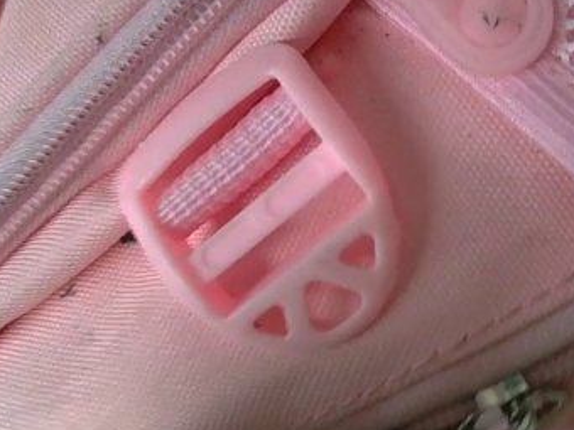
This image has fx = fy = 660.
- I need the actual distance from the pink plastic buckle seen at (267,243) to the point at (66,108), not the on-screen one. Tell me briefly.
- Roughly 36 mm in a straight line.
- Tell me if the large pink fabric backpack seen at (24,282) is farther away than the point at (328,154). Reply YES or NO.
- YES
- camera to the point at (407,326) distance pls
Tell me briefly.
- The camera is 96 mm from the point at (407,326).
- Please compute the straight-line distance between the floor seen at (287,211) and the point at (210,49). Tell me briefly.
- I can't tell, because I don't see any floor.
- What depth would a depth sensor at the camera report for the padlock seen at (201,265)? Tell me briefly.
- This photo doesn't show any padlock.
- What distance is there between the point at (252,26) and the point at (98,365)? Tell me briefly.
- Estimated: 58 mm.
